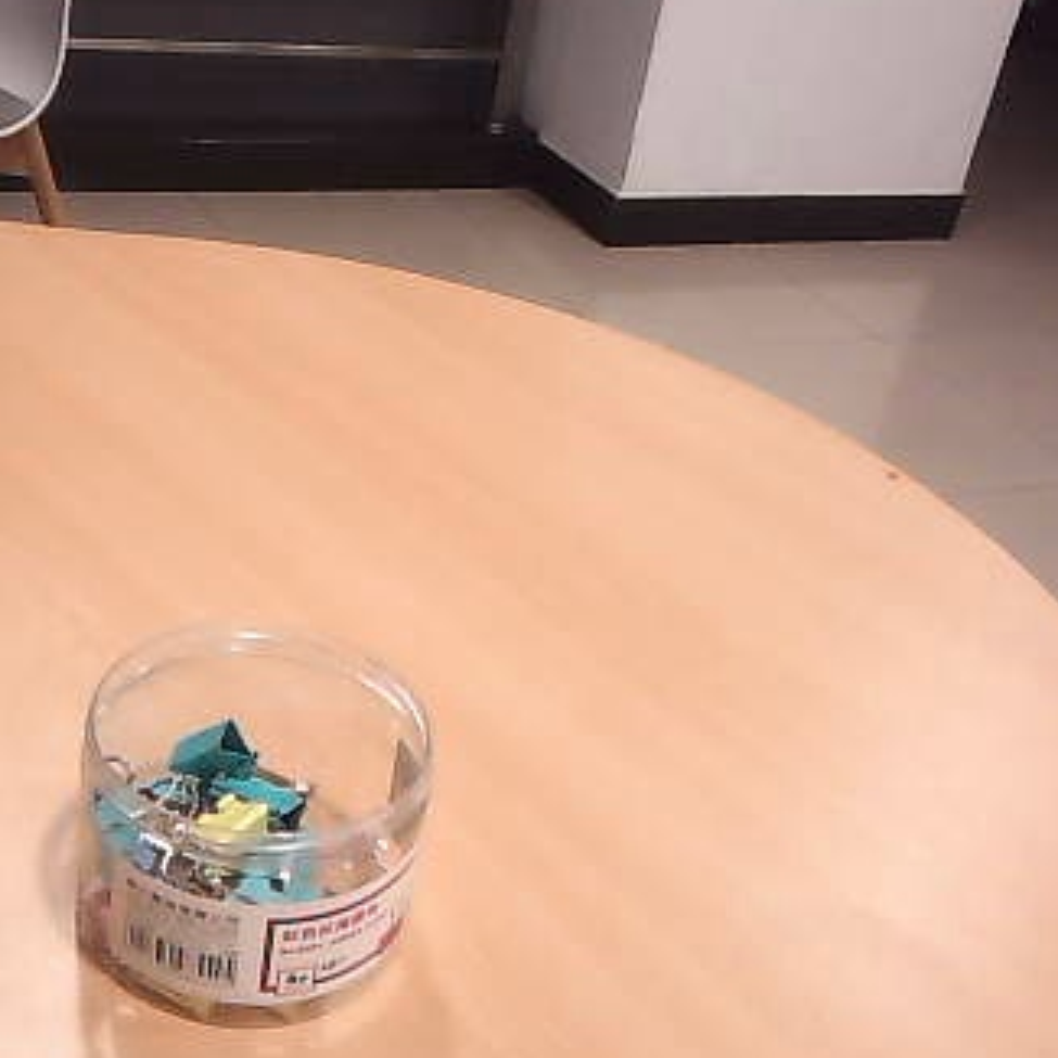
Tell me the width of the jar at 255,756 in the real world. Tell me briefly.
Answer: The estimated width of the jar at 255,756 is 9.1 centimetres.
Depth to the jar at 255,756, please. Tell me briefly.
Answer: In camera coordinates, the jar at 255,756 has a depth of 45.7 centimetres.
